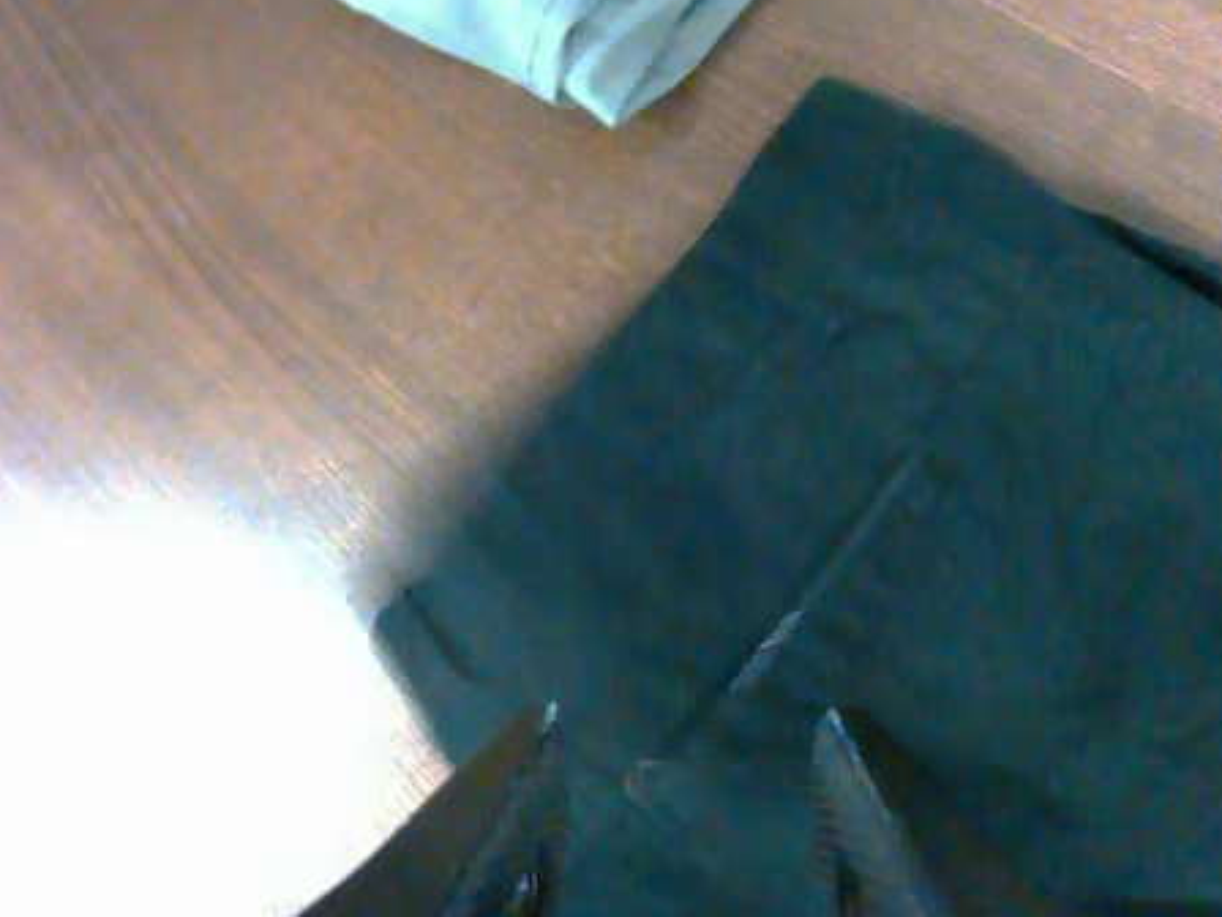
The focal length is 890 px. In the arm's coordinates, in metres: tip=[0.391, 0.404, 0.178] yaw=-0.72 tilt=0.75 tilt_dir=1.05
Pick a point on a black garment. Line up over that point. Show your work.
Black garment: pixel (1152, 530)
Spot straight below the gripper: (801, 720)
Offset right in the image ≈ 0.106 m
Offset up in the image ≈ 0.054 m
Image right, in the arm's axes = (cos(yaw), sin(yaw)) = (cos(-0.72), sin(-0.72)) = (0.752, -0.659)
Image up, in the arm's axes = (-sin(yaw), cos(yaw)) = (0.659, 0.752)
Move = offset right × image right + offset up × image up = 0.106 × (0.752, -0.659) + 0.054 × (0.659, 0.752) = (0.115, -0.029) m
New position = tip + move = (0.391, 0.404) + (0.115, -0.029) = (0.506, 0.375) m
Distance to move = √(0.115² + (-0.029)²) = 0.119 m
Already lined up (within 0.02 m)? 0.119 ≥ 0.02, so no
